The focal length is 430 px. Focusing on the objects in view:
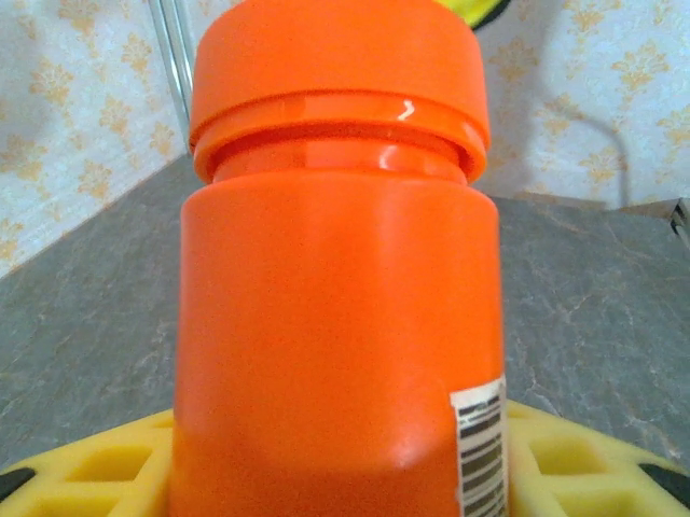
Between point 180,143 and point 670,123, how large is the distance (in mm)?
702

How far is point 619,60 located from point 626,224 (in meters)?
0.19

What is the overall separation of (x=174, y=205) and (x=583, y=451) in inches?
22.98

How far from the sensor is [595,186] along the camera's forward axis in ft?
1.92

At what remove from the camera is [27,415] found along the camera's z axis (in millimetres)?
323

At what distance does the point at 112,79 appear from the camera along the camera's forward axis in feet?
1.84

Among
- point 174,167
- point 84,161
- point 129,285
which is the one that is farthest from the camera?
point 174,167

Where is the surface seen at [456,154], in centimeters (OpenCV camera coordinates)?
(1.7, -1.6, 6.3)

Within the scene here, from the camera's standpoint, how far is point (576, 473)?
6.4 cm

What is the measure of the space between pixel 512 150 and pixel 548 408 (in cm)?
39.0

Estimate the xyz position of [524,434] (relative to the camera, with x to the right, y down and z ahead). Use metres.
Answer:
(0.029, 0.027, 0.066)

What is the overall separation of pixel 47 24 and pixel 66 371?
1.269 ft

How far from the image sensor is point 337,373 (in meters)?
0.05

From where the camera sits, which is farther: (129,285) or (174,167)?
(174,167)

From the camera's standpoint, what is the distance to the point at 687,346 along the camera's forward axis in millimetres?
363

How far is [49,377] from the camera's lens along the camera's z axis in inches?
13.80

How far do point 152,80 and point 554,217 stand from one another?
0.60m

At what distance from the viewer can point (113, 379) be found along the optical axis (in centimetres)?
34.7

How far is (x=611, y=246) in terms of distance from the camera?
479 mm

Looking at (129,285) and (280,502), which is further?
(129,285)

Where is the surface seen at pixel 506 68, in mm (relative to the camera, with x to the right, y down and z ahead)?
(212, -243, 536)

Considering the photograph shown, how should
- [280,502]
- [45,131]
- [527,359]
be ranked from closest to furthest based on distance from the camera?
1. [280,502]
2. [527,359]
3. [45,131]

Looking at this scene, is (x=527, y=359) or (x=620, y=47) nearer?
(x=527, y=359)
